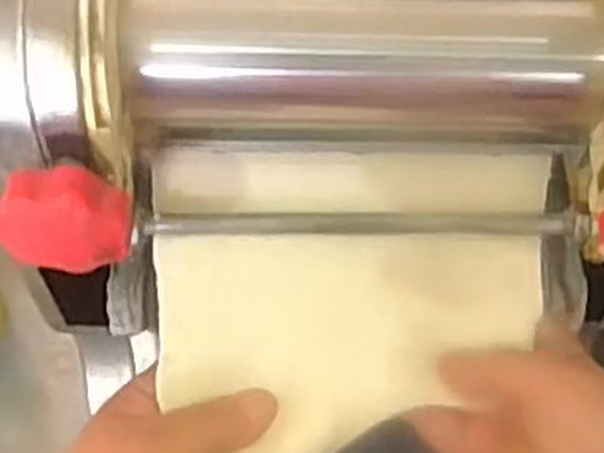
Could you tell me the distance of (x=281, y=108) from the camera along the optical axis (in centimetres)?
40.6

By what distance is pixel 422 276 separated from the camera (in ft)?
1.341

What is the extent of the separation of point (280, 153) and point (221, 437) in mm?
122

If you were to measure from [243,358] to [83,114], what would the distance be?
0.416 feet

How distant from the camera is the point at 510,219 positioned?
16.09 inches

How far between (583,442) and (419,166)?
0.135 metres

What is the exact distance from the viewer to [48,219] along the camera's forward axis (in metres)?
0.318

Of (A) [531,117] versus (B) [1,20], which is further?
(A) [531,117]

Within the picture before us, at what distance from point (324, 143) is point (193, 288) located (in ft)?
0.272

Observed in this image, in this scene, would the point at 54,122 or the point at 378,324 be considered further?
the point at 378,324

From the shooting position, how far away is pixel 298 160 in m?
0.417

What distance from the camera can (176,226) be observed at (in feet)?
1.340

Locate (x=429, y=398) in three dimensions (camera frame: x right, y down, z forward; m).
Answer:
(0.052, 0.070, 0.389)

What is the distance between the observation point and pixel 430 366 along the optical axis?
39.5 cm

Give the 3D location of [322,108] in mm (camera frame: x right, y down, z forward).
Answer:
(9, -50, 407)

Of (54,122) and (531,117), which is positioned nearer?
(54,122)

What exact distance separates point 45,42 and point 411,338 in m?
0.185

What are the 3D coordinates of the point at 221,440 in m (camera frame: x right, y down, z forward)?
(-0.032, 0.085, 0.383)

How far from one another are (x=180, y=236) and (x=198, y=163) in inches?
1.26

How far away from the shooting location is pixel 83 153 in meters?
0.340

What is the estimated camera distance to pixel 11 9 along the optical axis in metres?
0.321
